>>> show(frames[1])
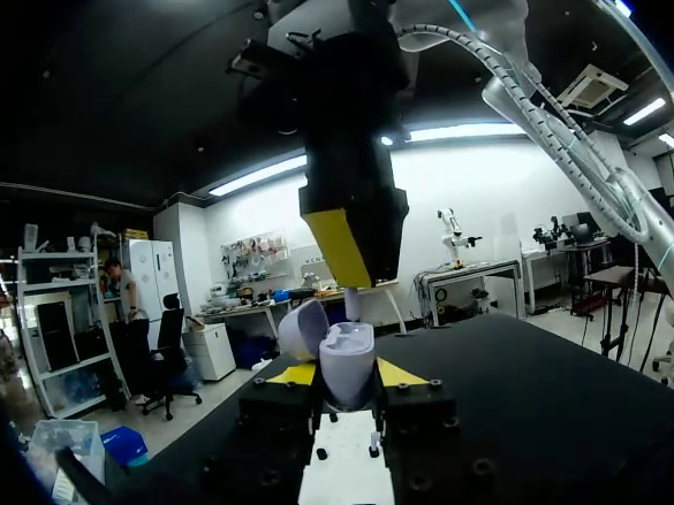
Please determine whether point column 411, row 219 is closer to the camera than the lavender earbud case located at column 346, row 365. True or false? false
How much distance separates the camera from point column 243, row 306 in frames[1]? roughly 295 cm
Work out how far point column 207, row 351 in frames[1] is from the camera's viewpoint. roughly 221 cm
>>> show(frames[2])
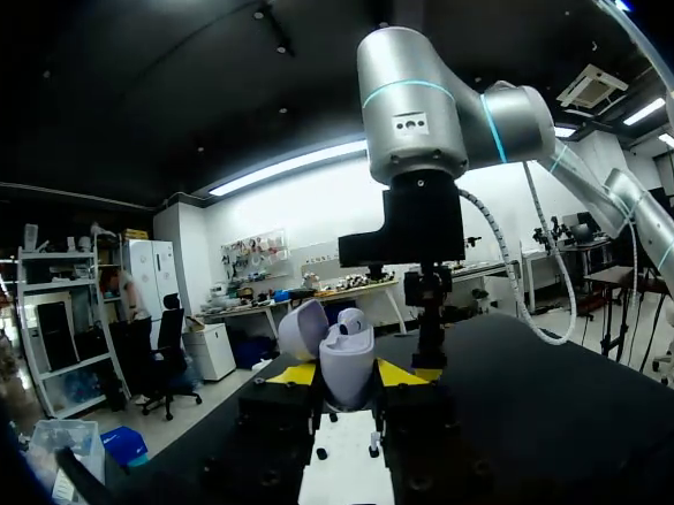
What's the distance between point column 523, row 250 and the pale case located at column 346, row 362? roughly 344 cm
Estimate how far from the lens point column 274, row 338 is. roughly 285 cm
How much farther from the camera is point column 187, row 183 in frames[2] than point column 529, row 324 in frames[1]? 292 cm
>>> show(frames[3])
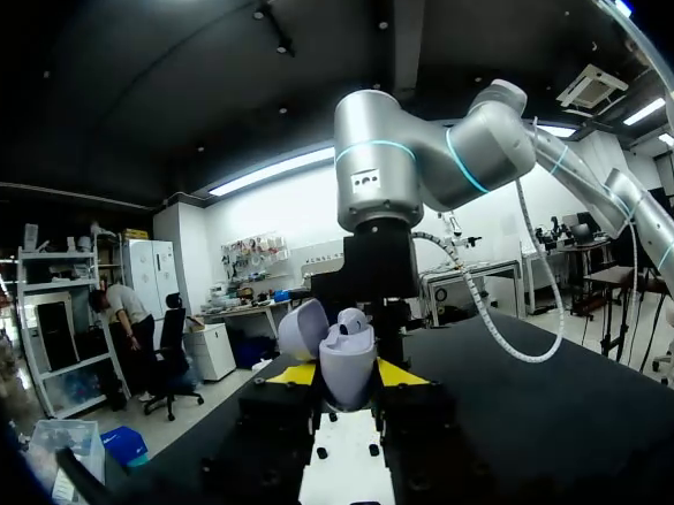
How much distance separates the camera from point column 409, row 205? roughly 23 cm
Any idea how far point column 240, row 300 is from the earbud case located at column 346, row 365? roughly 338 cm
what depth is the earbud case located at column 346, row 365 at roughly 9 cm
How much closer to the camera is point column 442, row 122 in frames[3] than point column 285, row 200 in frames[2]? 77 cm
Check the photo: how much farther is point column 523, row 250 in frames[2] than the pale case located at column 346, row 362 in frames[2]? roughly 242 cm
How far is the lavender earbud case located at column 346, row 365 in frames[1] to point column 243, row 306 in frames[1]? roughly 318 cm
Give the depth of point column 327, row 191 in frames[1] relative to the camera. roughly 9 cm
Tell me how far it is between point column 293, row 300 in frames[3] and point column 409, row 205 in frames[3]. roughly 254 cm
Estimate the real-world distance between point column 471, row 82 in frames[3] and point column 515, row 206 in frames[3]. roughly 191 cm
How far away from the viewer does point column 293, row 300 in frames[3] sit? roughly 264 cm
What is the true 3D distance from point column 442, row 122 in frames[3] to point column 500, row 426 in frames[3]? roughly 335 cm
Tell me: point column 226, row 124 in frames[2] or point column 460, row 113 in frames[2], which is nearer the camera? point column 460, row 113 in frames[2]
